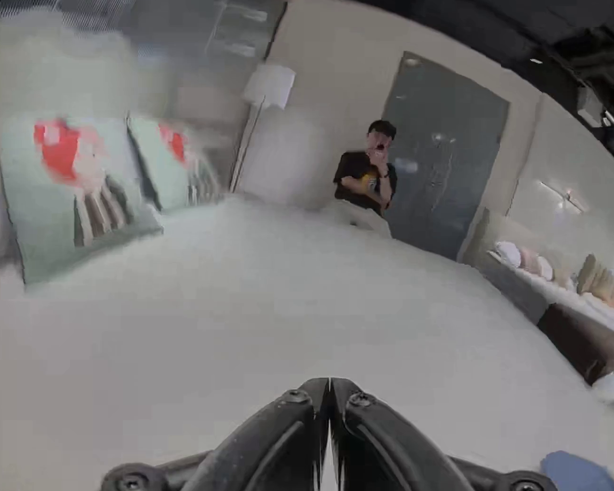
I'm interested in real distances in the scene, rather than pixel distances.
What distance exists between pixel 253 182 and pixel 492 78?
10.080 ft

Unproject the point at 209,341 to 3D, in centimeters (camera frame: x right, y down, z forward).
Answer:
(-15.1, 14.3, 37.7)

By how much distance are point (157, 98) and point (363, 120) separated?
2.096 meters

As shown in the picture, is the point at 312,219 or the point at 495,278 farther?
the point at 495,278

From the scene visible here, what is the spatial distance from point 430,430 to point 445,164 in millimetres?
2994

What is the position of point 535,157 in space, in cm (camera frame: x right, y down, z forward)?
(281.6, -120.3, 243.9)

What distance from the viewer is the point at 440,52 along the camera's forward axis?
2.274 metres

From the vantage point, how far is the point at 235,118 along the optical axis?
2343mm

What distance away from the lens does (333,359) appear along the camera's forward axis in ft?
1.351

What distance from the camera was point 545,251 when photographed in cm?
256.8

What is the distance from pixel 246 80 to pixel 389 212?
2061 millimetres

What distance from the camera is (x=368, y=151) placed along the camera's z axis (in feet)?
5.776

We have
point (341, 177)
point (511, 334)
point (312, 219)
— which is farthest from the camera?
point (341, 177)

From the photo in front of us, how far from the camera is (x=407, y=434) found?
0.062 metres

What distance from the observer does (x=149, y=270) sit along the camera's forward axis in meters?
0.505

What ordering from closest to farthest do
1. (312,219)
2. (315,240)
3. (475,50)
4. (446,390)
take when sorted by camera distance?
(446,390), (315,240), (312,219), (475,50)

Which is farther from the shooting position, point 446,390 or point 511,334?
point 511,334

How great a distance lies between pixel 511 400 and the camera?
1.223ft

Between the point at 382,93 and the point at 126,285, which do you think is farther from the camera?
the point at 382,93

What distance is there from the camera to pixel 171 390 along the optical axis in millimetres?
275

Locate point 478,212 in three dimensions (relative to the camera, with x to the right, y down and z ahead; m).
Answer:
(2.046, -0.433, 2.787)

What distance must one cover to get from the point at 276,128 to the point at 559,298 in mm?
3180

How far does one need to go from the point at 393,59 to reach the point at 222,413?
3.235m
